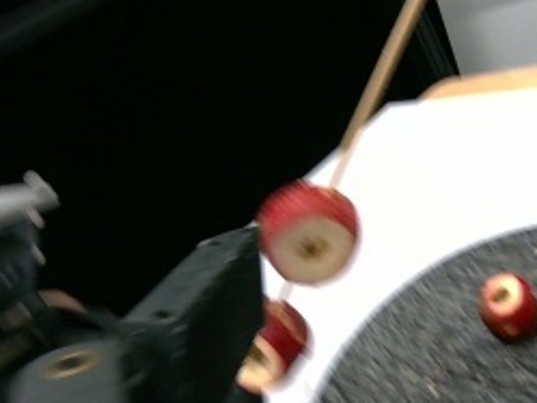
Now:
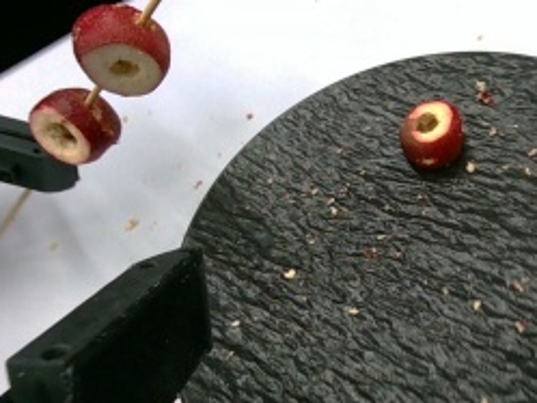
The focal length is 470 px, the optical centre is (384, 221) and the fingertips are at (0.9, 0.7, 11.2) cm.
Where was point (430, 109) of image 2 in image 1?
[499, 282]
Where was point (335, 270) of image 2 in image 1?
out of view
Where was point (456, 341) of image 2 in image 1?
out of view
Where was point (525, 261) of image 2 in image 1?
out of view
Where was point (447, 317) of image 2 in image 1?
out of view
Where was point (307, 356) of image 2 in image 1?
out of view
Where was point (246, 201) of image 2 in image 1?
[353, 394]
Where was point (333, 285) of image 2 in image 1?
out of view
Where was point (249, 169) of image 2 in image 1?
[351, 364]
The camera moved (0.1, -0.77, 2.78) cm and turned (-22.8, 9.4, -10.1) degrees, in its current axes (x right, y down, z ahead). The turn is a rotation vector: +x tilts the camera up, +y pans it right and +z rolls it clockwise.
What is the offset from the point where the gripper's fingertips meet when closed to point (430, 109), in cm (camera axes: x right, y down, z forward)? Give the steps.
In image 1: (499, 282)
Lens distortion: small
Corrected for the turn = (499, 282) rotated by (22.8, -9.4, 10.1) degrees = (425, 106)
Disparity in x = 425 − 430 = -5 px, too small to triangulate
Depth ≈ 20.7 cm
Right of the camera = (x − centre x) × depth ÷ focal length = (430 − 384) × 20.7 ÷ 470 = 2.0 cm
Down from the camera = (y − centre y) × depth ÷ focal length = (109 − 221) × 20.7 ÷ 470 = -4.9 cm
From the fingertips = (right, down, depth) − fingertips = (2.0, -4.9, 20.7) − (0.9, 0.7, 11.2) = (1.1, -5.6, 9.5) cm
Between the fingers? no
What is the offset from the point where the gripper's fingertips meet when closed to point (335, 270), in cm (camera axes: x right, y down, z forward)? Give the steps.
In image 1: out of view, so can't triangulate
Depth ≈ 19.5 cm
Right of the camera = (x − centre x) × depth ÷ focal length = (335 − 384) × 19.5 ÷ 470 = -2.0 cm
Down from the camera = (y − centre y) × depth ÷ focal length = (270 − 221) × 19.5 ÷ 470 = 2.0 cm
From the fingertips = (right, down, depth) − fingertips = (-2.0, 2.0, 19.5) − (0.9, 0.7, 11.2) = (-2.9, 1.3, 8.3) cm
Between the fingers? no
